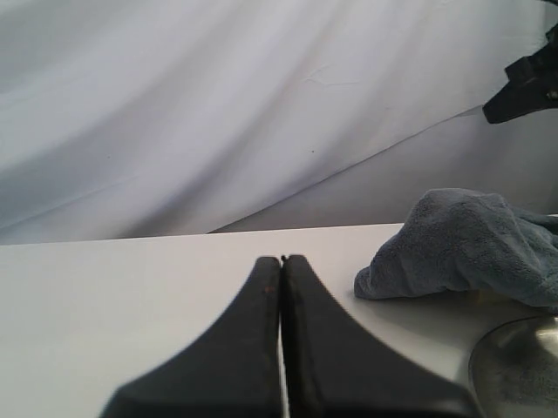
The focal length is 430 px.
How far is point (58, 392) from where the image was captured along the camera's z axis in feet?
1.144

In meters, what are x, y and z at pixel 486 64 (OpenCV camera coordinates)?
(0.339, -0.203, 0.705)

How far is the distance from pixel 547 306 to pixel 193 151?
51.7 centimetres

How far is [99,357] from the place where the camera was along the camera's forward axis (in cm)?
37.9

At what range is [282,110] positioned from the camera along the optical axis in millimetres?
690

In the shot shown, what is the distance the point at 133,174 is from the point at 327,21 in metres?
0.380

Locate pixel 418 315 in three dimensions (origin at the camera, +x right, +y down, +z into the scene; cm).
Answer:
(12.7, 11.3, 38.9)

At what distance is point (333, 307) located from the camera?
0.088 m

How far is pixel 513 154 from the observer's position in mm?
783

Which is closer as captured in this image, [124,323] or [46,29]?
[124,323]

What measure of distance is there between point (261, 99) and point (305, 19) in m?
0.134

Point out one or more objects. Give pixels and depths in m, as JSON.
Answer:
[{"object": "towel", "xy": [466, 248], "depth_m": 0.321}]

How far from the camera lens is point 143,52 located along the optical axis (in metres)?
0.606

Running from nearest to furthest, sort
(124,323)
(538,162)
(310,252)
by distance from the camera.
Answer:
(124,323) → (310,252) → (538,162)

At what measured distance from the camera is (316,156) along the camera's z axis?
73.4 centimetres

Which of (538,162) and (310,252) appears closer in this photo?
(310,252)

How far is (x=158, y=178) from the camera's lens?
0.695m

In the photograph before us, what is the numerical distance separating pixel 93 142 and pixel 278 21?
0.328 meters
